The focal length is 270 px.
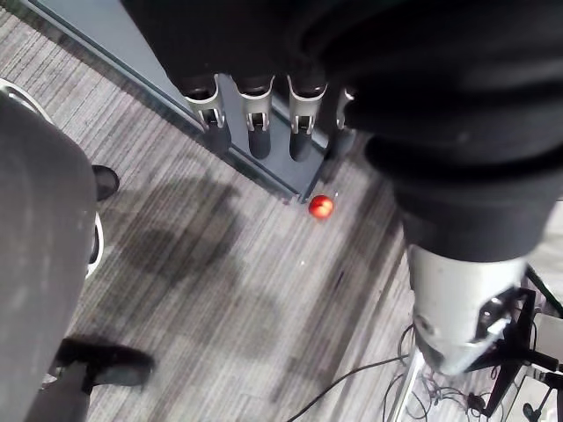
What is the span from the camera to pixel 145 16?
0.216 feet

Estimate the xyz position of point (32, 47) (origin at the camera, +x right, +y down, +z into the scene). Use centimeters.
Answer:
(-45.2, -30.1, 45.9)

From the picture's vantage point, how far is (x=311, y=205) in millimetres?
712

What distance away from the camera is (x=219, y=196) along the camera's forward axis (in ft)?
2.020

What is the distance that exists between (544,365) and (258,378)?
0.969 m

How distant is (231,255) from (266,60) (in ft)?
1.963

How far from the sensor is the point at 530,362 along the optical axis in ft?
3.092

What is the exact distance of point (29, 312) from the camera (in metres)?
0.096

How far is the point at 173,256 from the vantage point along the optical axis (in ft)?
1.936

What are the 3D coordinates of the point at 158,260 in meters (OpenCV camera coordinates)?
(-0.283, 0.089, 0.579)

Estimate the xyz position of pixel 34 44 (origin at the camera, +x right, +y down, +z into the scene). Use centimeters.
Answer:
(-44.9, -30.8, 46.0)

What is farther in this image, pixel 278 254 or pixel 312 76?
pixel 278 254

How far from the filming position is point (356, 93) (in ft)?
0.219

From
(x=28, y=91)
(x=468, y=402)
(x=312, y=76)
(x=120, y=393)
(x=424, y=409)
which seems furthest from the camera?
(x=468, y=402)

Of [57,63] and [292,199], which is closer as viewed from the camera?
[57,63]

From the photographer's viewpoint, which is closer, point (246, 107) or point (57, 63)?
point (246, 107)

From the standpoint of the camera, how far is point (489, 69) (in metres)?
0.046

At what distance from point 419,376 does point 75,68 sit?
1.305m

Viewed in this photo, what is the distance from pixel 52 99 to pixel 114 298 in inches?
15.31

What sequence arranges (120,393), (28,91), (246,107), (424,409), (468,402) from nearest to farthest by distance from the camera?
(246,107)
(28,91)
(120,393)
(424,409)
(468,402)

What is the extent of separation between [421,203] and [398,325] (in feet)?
3.207

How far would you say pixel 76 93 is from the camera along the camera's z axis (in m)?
0.489

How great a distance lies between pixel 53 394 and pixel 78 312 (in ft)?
0.588
